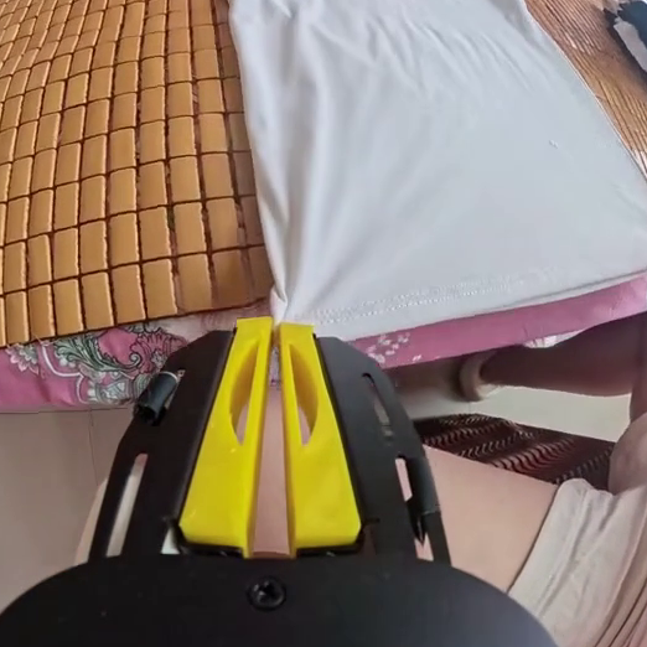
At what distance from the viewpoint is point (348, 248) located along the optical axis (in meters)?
0.25

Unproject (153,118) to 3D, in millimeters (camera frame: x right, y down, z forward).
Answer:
(-140, -175, 240)

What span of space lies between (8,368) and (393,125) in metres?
0.39

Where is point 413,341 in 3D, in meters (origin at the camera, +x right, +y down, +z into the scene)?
(0.073, 0.015, 0.280)

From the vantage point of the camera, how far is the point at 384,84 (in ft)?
0.93

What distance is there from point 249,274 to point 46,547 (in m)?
1.03

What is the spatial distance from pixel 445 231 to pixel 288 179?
0.442 ft

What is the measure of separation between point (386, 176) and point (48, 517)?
3.516 feet

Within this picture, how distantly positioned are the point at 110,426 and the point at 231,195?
2.389 feet

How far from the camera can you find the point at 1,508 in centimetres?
61.2

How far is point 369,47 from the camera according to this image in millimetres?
288

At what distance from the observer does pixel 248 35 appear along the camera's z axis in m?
0.26

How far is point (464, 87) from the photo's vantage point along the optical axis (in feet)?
1.00

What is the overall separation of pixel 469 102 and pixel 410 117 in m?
0.08

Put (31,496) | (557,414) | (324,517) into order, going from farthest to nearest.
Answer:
1. (557,414)
2. (31,496)
3. (324,517)

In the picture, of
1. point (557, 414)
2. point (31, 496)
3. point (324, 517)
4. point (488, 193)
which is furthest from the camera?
point (557, 414)

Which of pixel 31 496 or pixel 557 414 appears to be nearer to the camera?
pixel 31 496

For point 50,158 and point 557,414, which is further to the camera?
point 557,414

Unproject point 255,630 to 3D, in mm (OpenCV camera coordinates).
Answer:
(-9, 48, 41)

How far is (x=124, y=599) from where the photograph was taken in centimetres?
4.0

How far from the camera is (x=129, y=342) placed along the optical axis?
0.754 feet

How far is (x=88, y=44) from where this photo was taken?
23.2 cm

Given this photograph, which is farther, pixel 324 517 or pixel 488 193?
pixel 488 193
